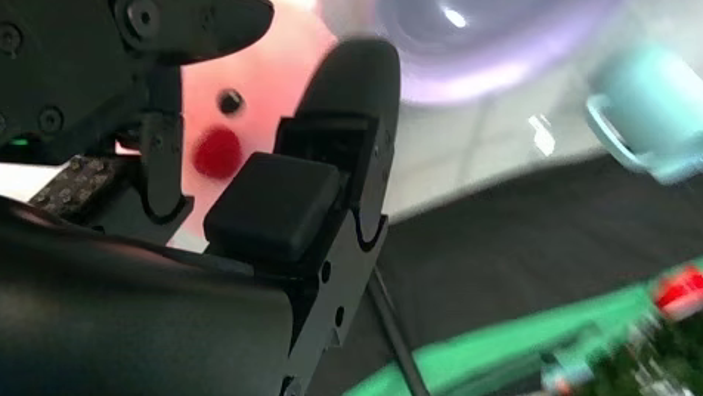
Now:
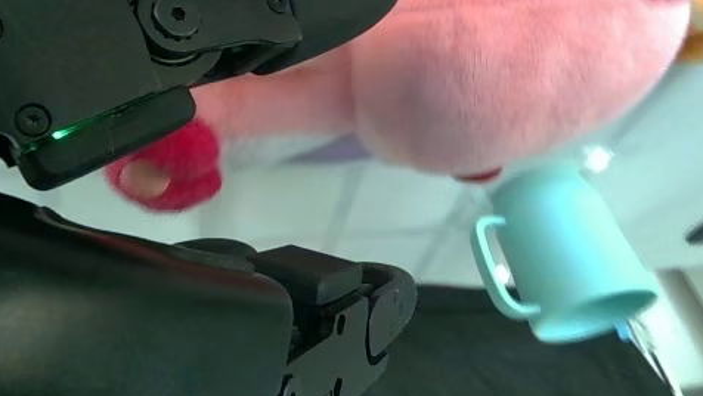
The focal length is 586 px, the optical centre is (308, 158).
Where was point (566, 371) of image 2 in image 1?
[653, 206]
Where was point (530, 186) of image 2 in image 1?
[621, 68]
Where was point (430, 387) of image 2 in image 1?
[542, 249]
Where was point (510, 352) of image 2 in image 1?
[601, 202]
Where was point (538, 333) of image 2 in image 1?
[653, 174]
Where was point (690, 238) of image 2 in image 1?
out of view
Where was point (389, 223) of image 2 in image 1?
[509, 124]
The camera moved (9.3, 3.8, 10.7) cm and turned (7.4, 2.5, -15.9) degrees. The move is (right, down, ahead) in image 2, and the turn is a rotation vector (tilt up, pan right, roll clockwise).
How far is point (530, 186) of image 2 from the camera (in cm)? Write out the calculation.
In image 1: (621, 68)
Lens distortion: small
Without the rotation = (621, 68) rotated by (-7.4, -2.5, 15.9) degrees = (591, 228)
Disparity in x = 591 − 530 = 61 px
Pixels from centre = 591 − 308 = 283 px
Depth = (focal length × move right − pixels from centre × move ahead) ÷ disparity = (586 × 9.3 − 283 × 10.7) ÷ 61 = (5449.8 − 3028.1) ÷ 61 = 2421.7 ÷ 61 = 39.7 cm
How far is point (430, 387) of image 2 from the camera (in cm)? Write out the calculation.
In image 1: (542, 249)
Lens distortion: small
Without the rotation = (542, 249) rotated by (-7.4, -2.5, 15.9) degrees = (476, 385)
Disparity in x = 476 − 430 = 46 px
Pixels from centre = 476 − 308 = 168 px
Depth = (focal length × move right − pixels from centre × move ahead) ÷ disparity = (586 × 9.3 − 168 × 10.7) ÷ 46 = (5449.8 − 1797.6) ÷ 46 = 3652.2 ÷ 46 = 79.4 cm
